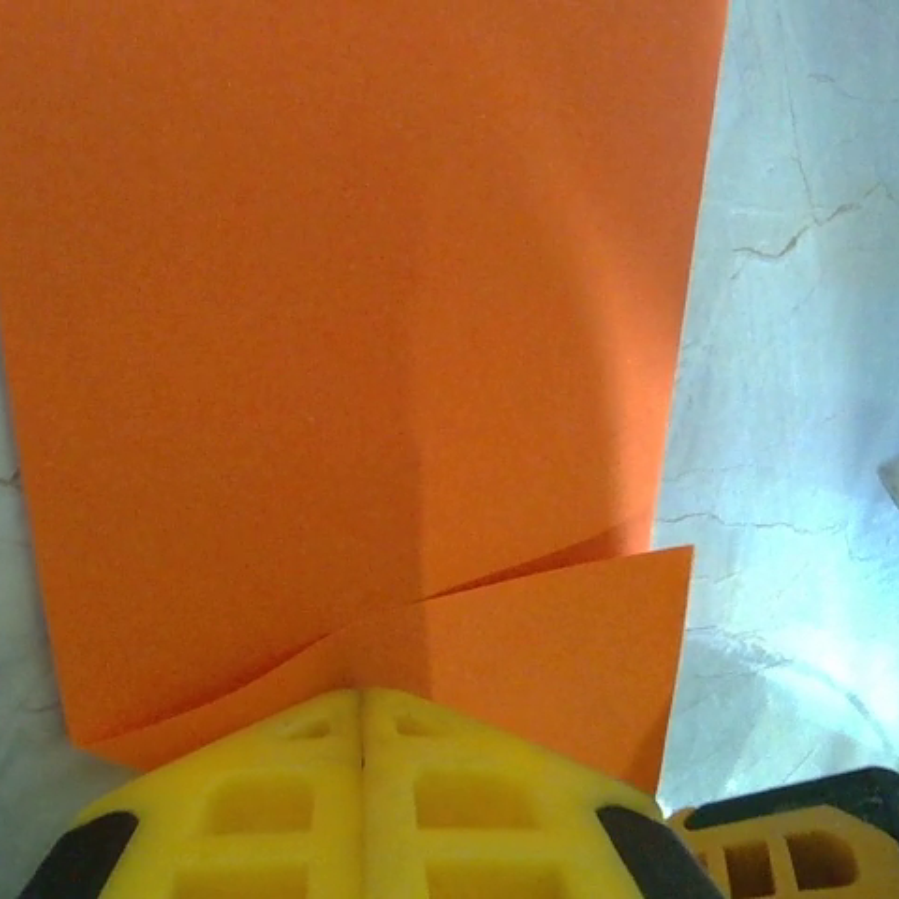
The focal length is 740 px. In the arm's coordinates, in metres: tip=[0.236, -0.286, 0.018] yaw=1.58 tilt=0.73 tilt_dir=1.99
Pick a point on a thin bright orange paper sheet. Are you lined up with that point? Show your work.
Thin bright orange paper sheet: at (341, 263)
Where the gripper would land, going straight down: (350, 723)
Offset right in the picture: about -0.001 m
Offset up in the picture: about 0.057 m
Picture right, in the arm's axes = (cos(yaw), sin(yaw)) = (cos(1.58), sin(1.58)) = (-0.009, 1.000)
Picture up, in the arm's axes = (-sin(yaw), cos(yaw)) = (-1.000, -0.009)
Move = offset right * picture right + offset up * picture up = -0.001 * (-0.009, 1.000) + 0.057 * (-1.000, -0.009) = (-0.057, -0.002) m
New position = tip + move = (0.236, -0.286) + (-0.057, -0.002) = (0.179, -0.288) m
Length of the move = sqrt((-0.057)^2 + (-0.002)^2) = 0.057 m
Lined up (within 0.02 m)? 0.057 >= 0.02, so no
